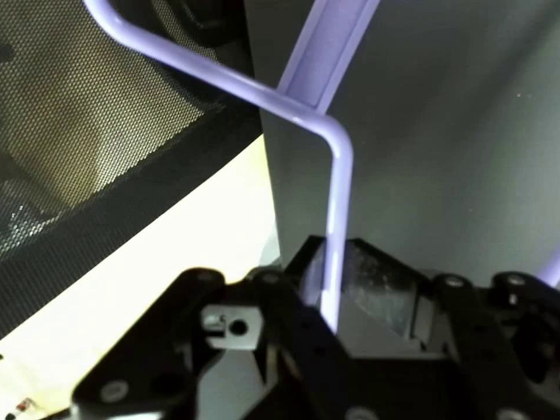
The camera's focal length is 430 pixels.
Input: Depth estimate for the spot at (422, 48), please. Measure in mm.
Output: 238 millimetres
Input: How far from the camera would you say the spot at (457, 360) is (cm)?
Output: 8.8 centimetres
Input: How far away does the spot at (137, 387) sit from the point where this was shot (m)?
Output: 0.082 metres
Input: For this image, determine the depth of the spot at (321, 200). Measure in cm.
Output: 29.0 centimetres
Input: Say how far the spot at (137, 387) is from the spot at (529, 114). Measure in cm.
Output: 23.4 centimetres
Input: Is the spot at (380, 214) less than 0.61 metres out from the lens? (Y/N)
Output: Y
